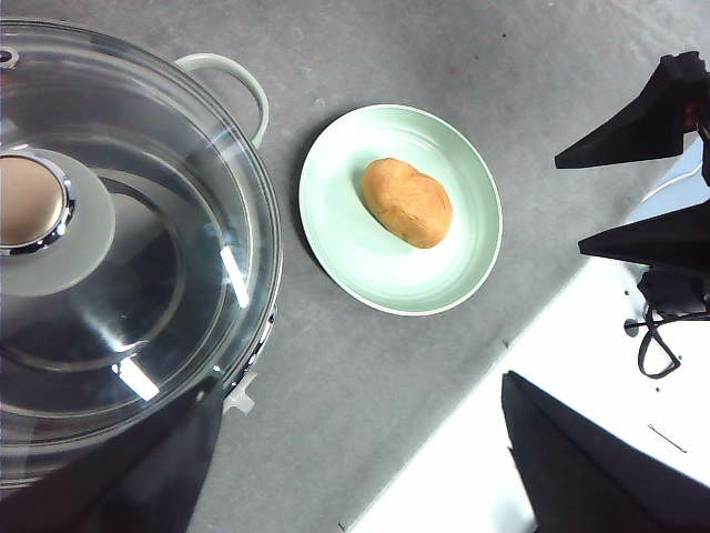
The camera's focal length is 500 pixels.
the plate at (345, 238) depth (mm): 465
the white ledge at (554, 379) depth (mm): 505
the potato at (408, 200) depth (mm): 441
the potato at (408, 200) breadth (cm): 6.1
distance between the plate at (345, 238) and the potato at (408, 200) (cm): 6.9
